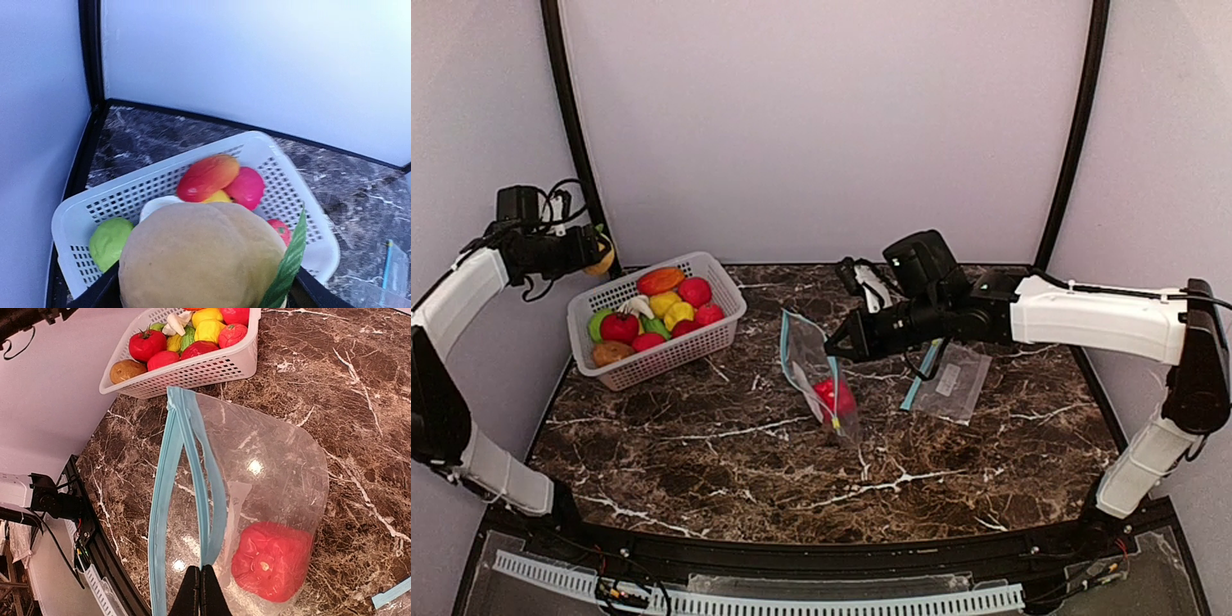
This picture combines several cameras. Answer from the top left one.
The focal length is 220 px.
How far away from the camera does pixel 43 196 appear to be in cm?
27.9

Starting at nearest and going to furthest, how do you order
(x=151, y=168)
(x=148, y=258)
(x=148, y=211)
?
(x=148, y=258) → (x=151, y=168) → (x=148, y=211)

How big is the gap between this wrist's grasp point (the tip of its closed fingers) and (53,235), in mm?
200

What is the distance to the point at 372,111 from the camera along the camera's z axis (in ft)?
1.489

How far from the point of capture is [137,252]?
0.069 m

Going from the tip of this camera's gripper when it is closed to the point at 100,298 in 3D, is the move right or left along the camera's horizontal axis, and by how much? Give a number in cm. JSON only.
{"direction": "left", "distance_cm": 3.8}

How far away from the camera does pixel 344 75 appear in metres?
0.380

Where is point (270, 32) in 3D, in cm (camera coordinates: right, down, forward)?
(12.0, -21.1, 32.4)

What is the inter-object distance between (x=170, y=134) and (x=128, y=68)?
0.528ft

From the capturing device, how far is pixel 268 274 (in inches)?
2.65

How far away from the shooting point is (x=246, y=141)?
0.347 metres

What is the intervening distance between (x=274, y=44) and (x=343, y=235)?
44.6 cm

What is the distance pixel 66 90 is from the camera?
1.026 feet

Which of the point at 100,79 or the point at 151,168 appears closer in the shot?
the point at 151,168

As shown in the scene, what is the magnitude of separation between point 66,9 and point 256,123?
467 millimetres

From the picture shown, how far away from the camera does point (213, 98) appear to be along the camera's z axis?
46.6cm

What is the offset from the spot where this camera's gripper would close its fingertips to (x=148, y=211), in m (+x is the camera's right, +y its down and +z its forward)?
(-0.075, 0.026, 0.209)

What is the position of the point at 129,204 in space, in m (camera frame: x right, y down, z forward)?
(-0.097, 0.068, 0.287)

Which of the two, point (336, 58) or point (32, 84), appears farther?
point (336, 58)

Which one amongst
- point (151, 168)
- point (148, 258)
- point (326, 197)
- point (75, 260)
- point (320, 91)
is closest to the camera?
point (148, 258)

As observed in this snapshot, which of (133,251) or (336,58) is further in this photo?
(336,58)

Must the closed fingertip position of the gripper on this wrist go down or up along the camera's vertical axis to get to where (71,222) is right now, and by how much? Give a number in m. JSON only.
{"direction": "down", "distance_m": 0.027}

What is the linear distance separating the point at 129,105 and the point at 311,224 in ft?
1.390

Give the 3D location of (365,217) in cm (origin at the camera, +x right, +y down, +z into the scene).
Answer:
(45.5, 17.1, 46.9)

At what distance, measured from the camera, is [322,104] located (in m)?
0.458

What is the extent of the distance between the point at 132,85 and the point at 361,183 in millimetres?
670

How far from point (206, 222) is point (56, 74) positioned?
12.45 inches
